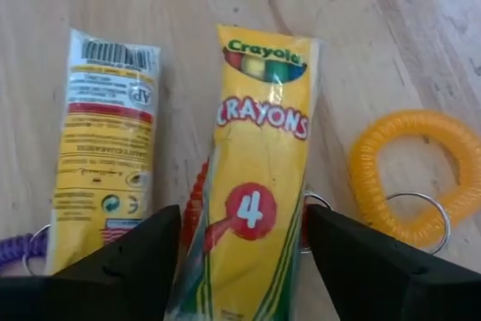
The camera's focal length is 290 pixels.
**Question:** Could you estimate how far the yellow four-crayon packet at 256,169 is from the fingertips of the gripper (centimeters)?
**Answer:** Something like 3.5 centimetres.

